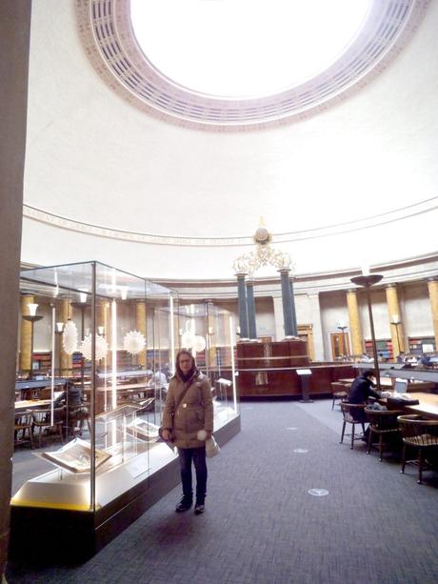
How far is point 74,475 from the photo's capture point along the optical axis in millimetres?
3527

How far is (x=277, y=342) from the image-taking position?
1295 cm

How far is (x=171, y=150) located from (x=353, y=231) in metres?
10.3

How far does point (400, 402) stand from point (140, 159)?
601 inches

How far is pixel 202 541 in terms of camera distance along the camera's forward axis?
322 centimetres

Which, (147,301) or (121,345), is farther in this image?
(121,345)

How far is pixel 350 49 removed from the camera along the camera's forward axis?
12664mm

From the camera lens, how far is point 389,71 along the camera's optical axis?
13.3m

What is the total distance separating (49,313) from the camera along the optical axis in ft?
24.0

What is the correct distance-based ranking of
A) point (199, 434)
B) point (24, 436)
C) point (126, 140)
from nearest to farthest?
point (199, 434), point (24, 436), point (126, 140)

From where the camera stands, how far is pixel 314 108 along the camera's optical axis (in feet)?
50.2

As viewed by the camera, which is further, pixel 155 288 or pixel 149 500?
pixel 155 288

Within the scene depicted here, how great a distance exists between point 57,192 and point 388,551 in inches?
653

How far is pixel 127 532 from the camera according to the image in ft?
11.4

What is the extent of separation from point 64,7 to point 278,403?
12.9 meters

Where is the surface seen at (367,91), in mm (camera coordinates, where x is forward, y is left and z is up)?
(14359, -5792, 7823)

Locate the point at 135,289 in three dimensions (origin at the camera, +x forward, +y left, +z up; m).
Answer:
(5.71, 1.30, 0.04)

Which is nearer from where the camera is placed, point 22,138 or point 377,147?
point 22,138

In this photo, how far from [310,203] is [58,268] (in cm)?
1759

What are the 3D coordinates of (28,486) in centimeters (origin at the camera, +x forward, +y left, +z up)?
(344, 179, -182)

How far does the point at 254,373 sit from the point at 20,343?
913 cm

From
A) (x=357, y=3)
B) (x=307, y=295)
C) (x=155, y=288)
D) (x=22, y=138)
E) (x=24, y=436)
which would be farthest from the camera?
(x=307, y=295)

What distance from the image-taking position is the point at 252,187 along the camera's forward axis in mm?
19188
